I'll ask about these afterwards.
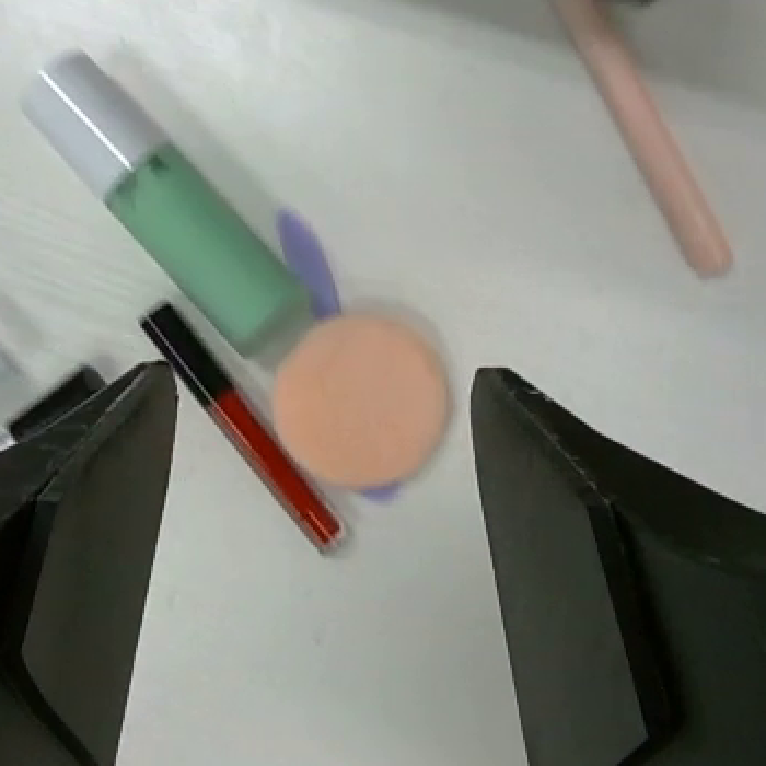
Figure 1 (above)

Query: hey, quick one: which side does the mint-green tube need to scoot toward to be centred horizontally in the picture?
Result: right
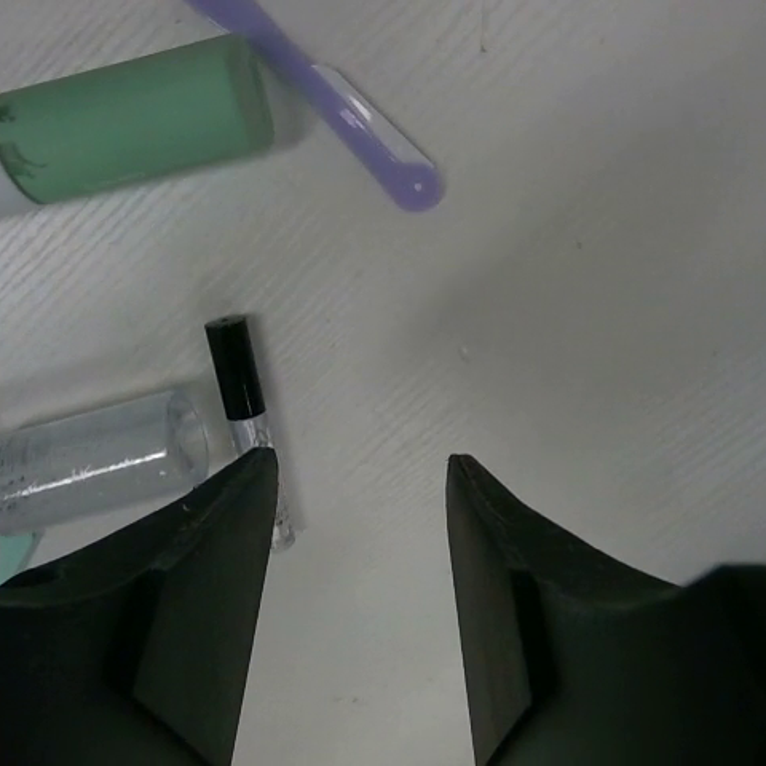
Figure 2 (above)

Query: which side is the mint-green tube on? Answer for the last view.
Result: left
